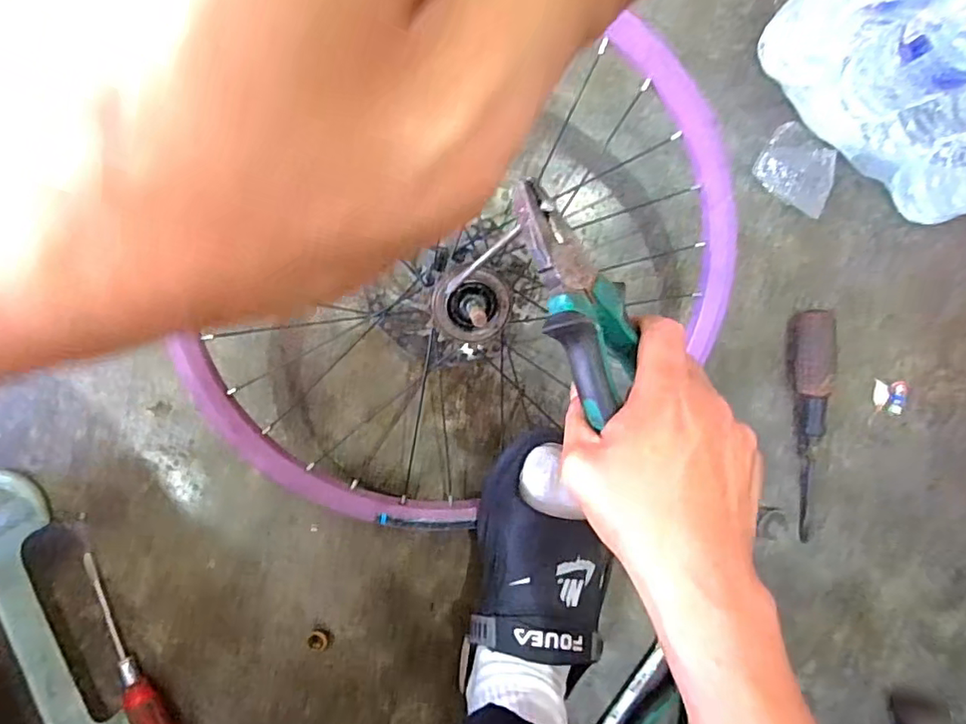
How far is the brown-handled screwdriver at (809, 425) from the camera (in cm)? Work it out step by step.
Edges: (807, 309), (807, 540)
Real size across the view ≈ 20.7 cm
Size in the image = 540 - 309 = 231 px
Focal length ≈ 570 px
Depth = focal length · real size / size in the image = 570 · 20.7 / 231 = 51.1 cm
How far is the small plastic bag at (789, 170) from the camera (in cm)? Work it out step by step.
Edges: (763, 147), (831, 191)
Real size across the view ≈ 7.3 cm
Size in the image = √((831 - 763)² + (191 - 147)²) = 81 px
Depth = focal length · real size / size in the image = 570 · 7.3 / 81 = 51.4 cm
